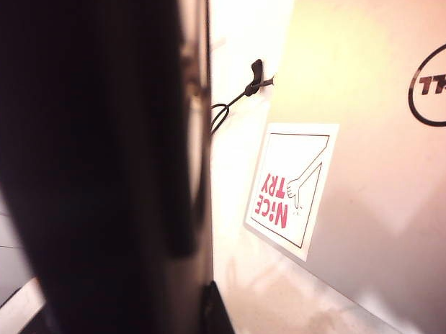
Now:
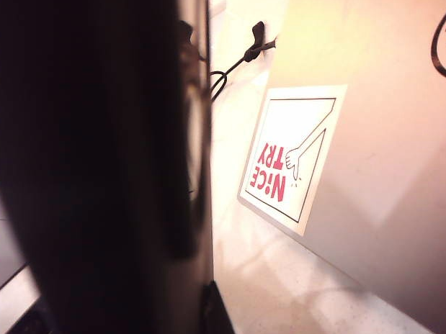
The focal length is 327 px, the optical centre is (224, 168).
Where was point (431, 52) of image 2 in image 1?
[409, 100]
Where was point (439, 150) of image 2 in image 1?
[419, 185]
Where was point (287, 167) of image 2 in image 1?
[289, 196]
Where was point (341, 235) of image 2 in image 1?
[340, 260]
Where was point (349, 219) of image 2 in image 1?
[346, 245]
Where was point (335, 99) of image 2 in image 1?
[329, 136]
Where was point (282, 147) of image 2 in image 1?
[283, 178]
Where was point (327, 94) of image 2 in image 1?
[322, 131]
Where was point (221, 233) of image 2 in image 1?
[228, 258]
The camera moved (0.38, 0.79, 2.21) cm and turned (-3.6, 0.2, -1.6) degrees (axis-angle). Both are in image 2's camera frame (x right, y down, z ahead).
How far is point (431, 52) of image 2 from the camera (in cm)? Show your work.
In image 1: (409, 100)
Lens distortion: small
With the camera's turn undone = (409, 100) rotated by (3.6, -0.2, 1.6) degrees = (412, 84)
Shift in y = 84 - 52 = 32 px
Pixels from centre = 84 - 168 = -84 px
Depth = (focal length * move down - pixels from centre * move ahead) / shift = (327 * 0.79 - (-84) * 2.21) / 32 = (258.33 - (-185.64)) / 32 = 443.97 / 32 = 13.9 cm
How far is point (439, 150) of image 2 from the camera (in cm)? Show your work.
In image 1: (419, 185)
Lens distortion: small
With the camera's turn undone = (419, 185) rotated by (3.6, -0.2, 1.6) degrees = (417, 170)
Shift in x = 417 - 439 = -22 px
Pixels from centre = 417 - 224 = 193 px
Depth = (focal length * move right - pixels from centre * move ahead) / shift = (327 * 0.38 - 193 * 2.21) / (-22) = (124.26 - 426.53) / (-22) = -302.27 / (-22) = 13.7 cm
